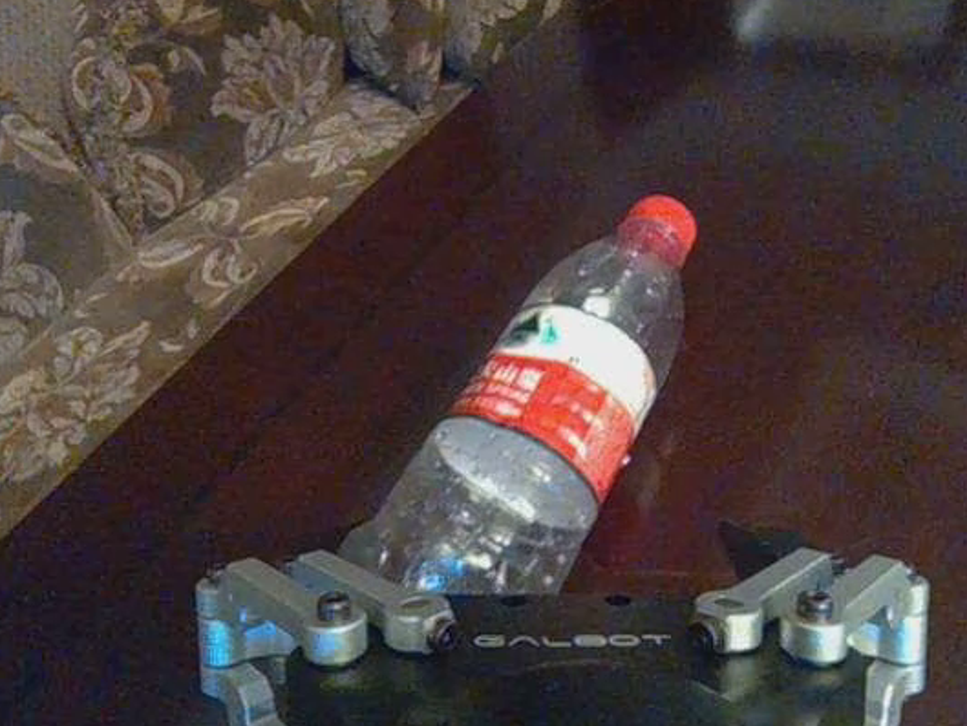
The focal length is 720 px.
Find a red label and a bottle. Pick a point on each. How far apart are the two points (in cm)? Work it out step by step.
Red label: pixel (540, 397), depth ≈ 24.4 cm
Bottle: pixel (492, 511), depth ≈ 23.0 cm
Difference across the image ≈ 3.9 cm
Depth difference = 24.4 - 23.0 = 1.4 cm
Total distance = √(difference across the image² + depth difference²) = √(3.9² + 1.4²) = 4.1 cm
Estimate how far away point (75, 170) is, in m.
1.155
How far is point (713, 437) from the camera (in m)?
0.295
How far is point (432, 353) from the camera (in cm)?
35.3
